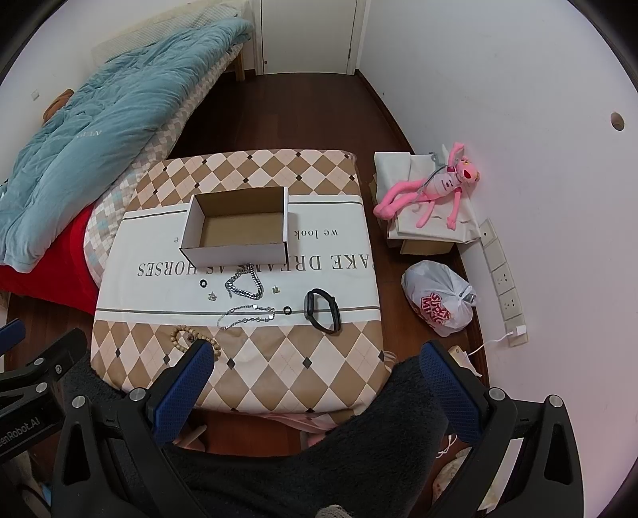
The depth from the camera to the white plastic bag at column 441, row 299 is 28 in.
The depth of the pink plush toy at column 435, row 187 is 31 in.
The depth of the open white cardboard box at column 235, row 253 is 15 in.
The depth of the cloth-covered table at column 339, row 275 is 17 in.
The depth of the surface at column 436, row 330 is 31 in.
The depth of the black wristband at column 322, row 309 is 16 in.
